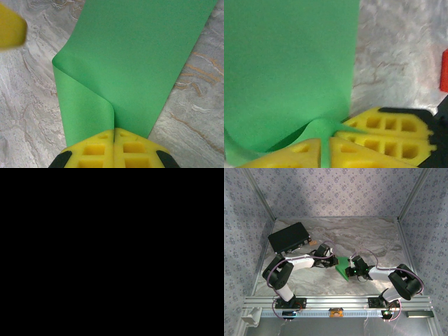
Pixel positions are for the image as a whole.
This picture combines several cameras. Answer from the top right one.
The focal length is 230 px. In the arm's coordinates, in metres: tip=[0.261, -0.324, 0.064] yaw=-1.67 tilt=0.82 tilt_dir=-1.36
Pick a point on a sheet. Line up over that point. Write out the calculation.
Sheet: pixel (282, 40)
Going straight down, the gripper lands at: (261, 114)
Error right in the image ~ 0.015 m
Error up in the image ~ 0.040 m
Image right, in the arm's axes = (cos(yaw), sin(yaw)) = (cos(-1.67), sin(-1.67)) = (-0.099, -0.995)
Image up, in the arm's axes = (-sin(yaw), cos(yaw)) = (0.995, -0.099)
Move = error right * image right + error up * image up = 0.015 * (-0.099, -0.995) + 0.040 * (0.995, -0.099) = (0.038, -0.019) m
Goal = tip + move = (0.261, -0.324) + (0.038, -0.019) = (0.299, -0.343) m
Length of the move = sqrt(0.038**2 + (-0.019)**2) = 0.042 m
Lined up to begin with (within 0.02 m)? 0.042 >= 0.02, so no
